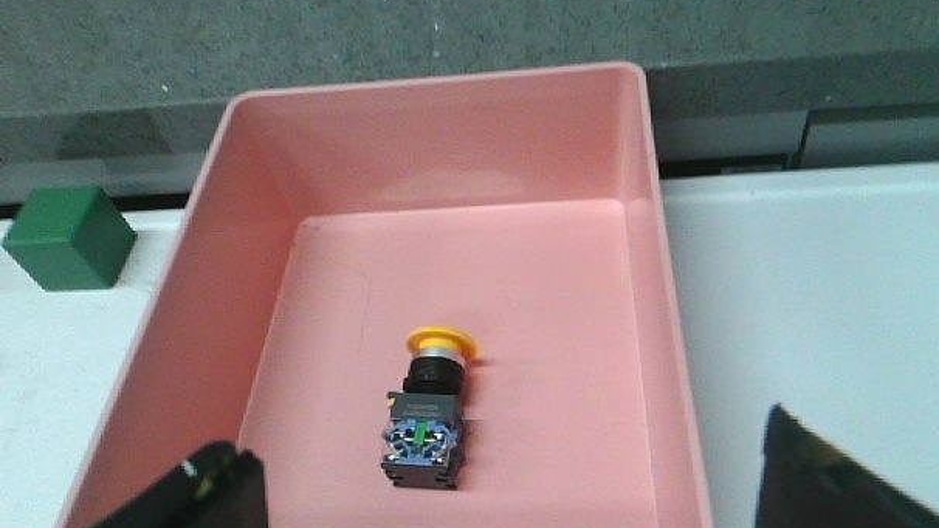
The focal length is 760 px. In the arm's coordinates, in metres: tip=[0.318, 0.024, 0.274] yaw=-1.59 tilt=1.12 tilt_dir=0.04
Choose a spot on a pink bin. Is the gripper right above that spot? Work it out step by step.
Pink bin: pixel (682, 395)
Going straight down, the gripper lands: below the image
Gap right in the image ≈ 0.048 m
Gap up in the image ≈ 0.111 m
Image right, in the arm's axes = (cos(yaw), sin(yaw)) = (cos(-1.59), sin(-1.59)) = (-0.019, -1.000)
Image up, in the arm's axes = (-sin(yaw), cos(yaw)) = (1.000, -0.019)
Move = gap right · image right + gap up · image up = 0.048 · (-0.019, -1.000) + 0.111 · (1.000, -0.019) = (0.110, -0.050) m
New position = tip + move = (0.318, 0.024) + (0.110, -0.050) = (0.428, -0.026) m
Distance to move = √(0.110² + (-0.050)²) = 0.121 m
Lined up (within 0.02 m)? 0.121 ≥ 0.02, so no
